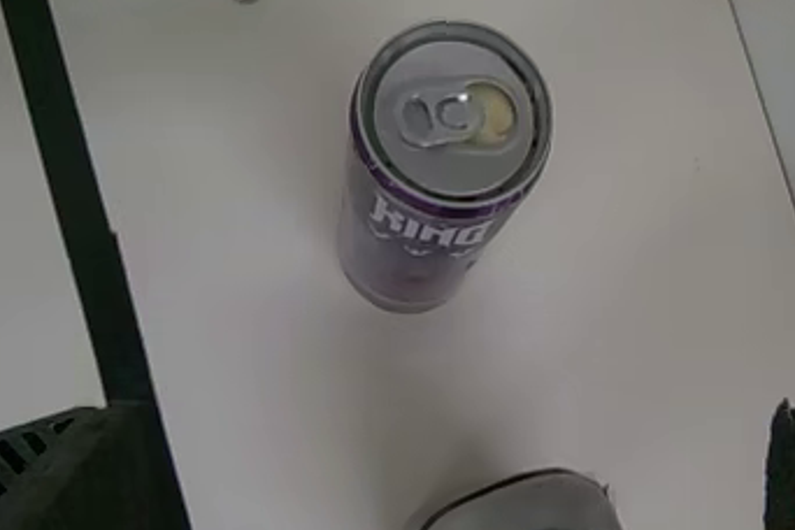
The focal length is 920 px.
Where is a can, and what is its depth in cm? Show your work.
Location: (452, 103)
Edge pixels: (350, 159), (537, 175)
Span in the image = √((537 − 350)² + (175 − 159)²) = 188 px
Physical span ≈ 5.2 cm
Distance = focal length × physical span ÷ span in the image = 920 × 5.2 ÷ 188 = 25.4 cm
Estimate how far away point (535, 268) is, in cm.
40.8
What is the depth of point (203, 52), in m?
0.389
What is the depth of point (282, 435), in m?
0.375
